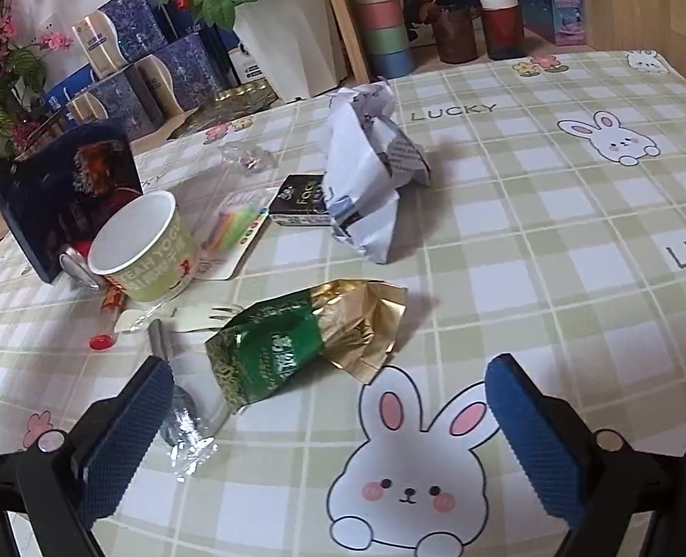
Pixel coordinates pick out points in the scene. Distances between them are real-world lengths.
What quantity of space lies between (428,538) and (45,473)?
5.61 inches

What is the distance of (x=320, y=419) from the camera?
188 millimetres

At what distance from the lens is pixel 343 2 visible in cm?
43.1

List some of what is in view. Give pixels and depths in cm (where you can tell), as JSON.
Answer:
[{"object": "green foil bag", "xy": [292, 347], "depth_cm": 18.8}, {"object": "crumpled paper bag", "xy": [368, 175], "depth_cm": 21.2}, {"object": "white cup", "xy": [143, 251]}]

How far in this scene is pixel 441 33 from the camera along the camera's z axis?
0.522 meters

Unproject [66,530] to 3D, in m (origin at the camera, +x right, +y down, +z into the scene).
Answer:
(-0.044, 0.043, 0.042)

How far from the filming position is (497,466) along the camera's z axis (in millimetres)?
147

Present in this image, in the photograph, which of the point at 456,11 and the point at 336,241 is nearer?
the point at 336,241

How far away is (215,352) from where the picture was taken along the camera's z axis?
7.26 inches

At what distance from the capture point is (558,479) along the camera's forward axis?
6.6 cm

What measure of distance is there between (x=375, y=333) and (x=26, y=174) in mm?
313

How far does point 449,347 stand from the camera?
197 millimetres

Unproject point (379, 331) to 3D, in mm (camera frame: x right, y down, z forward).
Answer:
(18, 27, 198)

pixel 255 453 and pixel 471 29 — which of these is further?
pixel 471 29

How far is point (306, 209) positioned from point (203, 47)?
24.66 inches

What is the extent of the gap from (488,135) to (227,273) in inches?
10.17

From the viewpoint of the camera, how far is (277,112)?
49.9 centimetres

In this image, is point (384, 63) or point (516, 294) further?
point (384, 63)
